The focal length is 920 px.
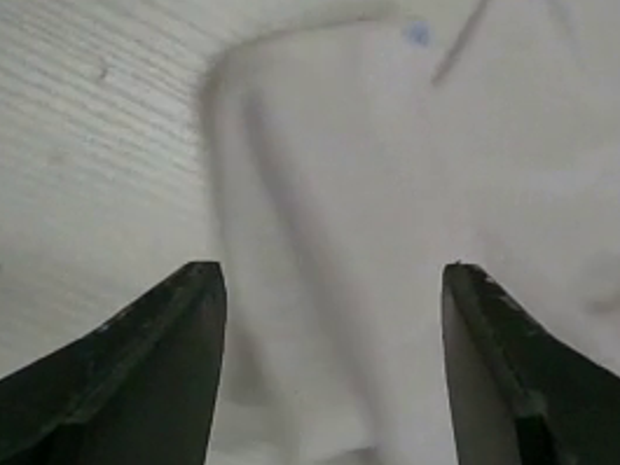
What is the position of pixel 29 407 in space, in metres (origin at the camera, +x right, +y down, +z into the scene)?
(-0.027, 0.017, 0.089)

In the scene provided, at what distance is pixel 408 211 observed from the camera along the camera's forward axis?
24.6 cm

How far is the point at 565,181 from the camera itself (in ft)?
0.917

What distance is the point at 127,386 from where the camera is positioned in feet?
0.328

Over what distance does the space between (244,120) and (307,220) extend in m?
0.031

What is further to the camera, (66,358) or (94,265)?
(94,265)

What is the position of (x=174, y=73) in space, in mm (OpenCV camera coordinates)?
(-30, -36, 206)

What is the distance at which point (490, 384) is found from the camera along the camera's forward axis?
103 millimetres

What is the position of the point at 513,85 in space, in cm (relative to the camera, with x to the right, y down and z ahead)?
(6.0, -4.3, 26.4)

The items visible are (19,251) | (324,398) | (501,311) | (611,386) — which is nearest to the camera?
(611,386)

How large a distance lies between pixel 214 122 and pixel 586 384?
13.8cm

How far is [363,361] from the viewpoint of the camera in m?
0.243

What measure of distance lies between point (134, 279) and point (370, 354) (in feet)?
0.232

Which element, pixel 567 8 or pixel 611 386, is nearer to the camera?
pixel 611 386

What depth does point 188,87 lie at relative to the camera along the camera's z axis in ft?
0.684

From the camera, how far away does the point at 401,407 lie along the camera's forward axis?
0.252m

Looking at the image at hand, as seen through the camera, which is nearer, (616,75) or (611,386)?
(611,386)

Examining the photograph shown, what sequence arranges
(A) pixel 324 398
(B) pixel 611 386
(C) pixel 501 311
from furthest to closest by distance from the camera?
(A) pixel 324 398 → (C) pixel 501 311 → (B) pixel 611 386

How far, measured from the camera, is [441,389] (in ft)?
0.849

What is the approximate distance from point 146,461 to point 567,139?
0.204 m

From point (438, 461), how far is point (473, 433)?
0.145 meters

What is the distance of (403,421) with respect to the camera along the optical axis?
0.827 ft
